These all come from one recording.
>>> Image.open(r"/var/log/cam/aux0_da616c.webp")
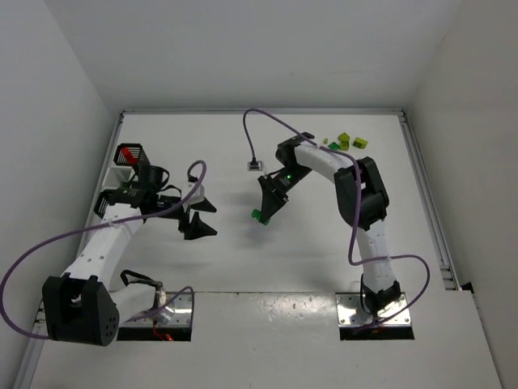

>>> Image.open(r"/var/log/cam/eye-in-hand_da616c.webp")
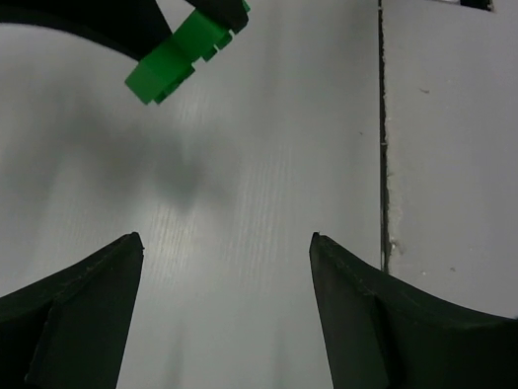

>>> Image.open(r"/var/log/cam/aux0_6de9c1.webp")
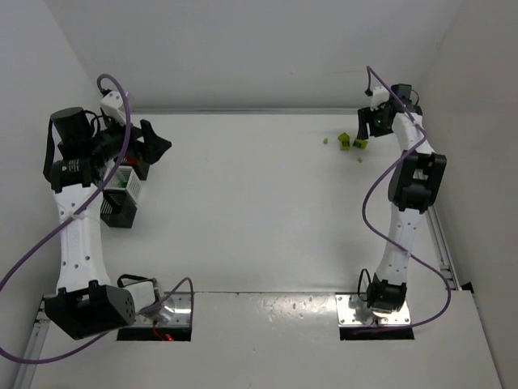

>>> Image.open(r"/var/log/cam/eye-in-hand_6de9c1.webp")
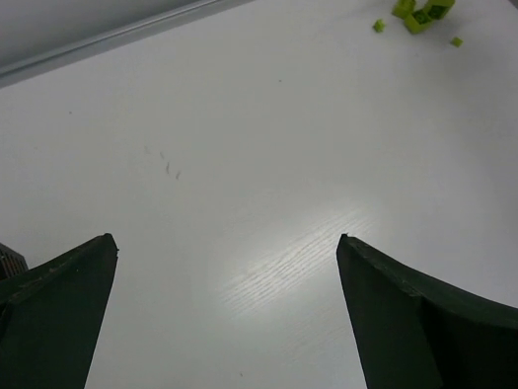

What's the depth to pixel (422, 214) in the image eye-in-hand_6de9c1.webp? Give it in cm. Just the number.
55.9

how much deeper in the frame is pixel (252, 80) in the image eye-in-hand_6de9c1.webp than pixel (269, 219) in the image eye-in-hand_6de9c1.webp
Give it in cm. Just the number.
8.1

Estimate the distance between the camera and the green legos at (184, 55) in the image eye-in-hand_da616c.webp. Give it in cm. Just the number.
21.8

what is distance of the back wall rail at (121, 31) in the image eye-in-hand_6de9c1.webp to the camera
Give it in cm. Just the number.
58.5

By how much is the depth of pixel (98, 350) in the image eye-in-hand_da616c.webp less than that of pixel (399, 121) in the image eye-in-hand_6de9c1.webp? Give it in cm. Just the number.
51.1

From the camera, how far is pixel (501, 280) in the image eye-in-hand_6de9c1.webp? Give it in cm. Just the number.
54.2

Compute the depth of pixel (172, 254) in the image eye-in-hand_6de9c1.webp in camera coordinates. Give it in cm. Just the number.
47.5

